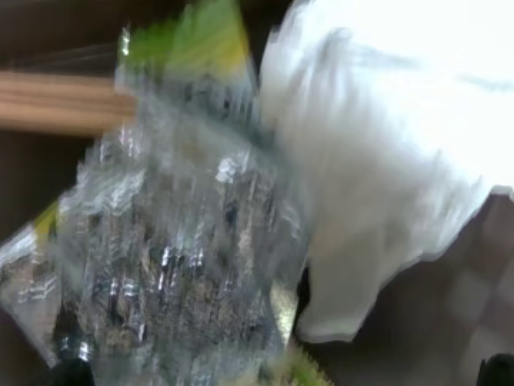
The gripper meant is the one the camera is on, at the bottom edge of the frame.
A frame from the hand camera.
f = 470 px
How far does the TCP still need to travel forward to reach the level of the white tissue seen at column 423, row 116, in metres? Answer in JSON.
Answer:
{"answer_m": 0.028}
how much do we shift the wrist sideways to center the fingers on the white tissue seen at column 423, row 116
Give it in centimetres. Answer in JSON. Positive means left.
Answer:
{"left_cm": -2.9}
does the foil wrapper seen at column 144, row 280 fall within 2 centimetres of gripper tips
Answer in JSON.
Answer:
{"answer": false}
